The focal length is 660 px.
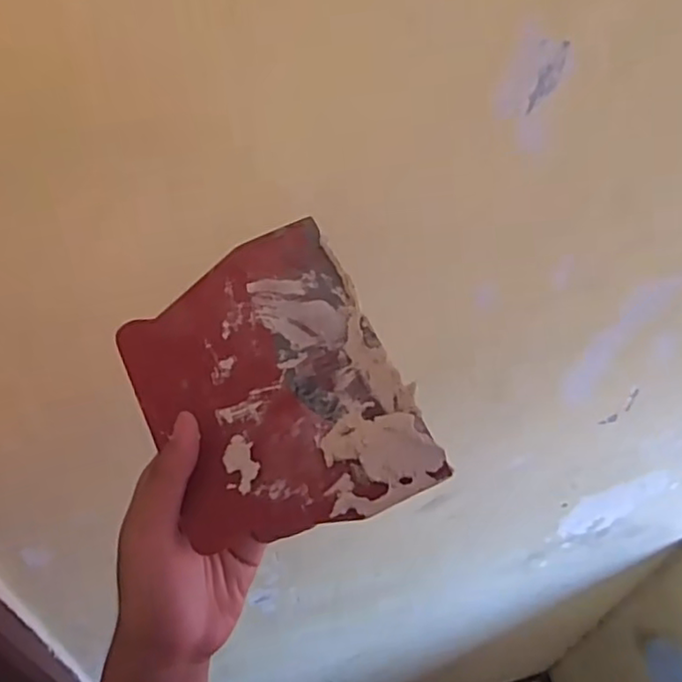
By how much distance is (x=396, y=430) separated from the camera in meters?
0.335

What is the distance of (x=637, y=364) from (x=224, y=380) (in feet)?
1.945

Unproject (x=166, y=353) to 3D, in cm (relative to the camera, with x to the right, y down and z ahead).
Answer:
(-9.7, 0.7, 36.4)

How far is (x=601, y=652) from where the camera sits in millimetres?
1687

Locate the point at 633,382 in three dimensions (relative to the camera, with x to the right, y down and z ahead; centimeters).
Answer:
(35.8, 5.1, 80.8)

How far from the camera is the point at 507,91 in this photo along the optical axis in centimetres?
43.3

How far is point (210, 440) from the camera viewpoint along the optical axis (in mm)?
346

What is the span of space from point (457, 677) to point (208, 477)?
2.127 meters

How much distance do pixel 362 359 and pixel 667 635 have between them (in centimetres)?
149.6

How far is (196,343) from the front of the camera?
366mm

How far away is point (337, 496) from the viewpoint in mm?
334

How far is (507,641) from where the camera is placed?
85.16 inches

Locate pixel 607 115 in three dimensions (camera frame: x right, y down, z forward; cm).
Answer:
(18.7, -15.8, 46.3)

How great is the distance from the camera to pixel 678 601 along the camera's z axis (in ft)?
4.724

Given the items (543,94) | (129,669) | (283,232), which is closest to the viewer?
(129,669)

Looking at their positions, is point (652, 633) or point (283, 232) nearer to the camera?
point (283, 232)

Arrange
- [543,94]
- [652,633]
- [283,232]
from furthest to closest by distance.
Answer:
[652,633] → [543,94] → [283,232]

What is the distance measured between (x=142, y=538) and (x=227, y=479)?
4.9 cm

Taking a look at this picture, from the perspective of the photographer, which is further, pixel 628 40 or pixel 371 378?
pixel 628 40

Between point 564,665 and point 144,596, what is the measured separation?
6.287ft

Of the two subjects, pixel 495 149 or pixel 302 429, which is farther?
pixel 495 149

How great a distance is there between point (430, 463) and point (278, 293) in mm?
128

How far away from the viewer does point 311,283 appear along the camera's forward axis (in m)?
0.380
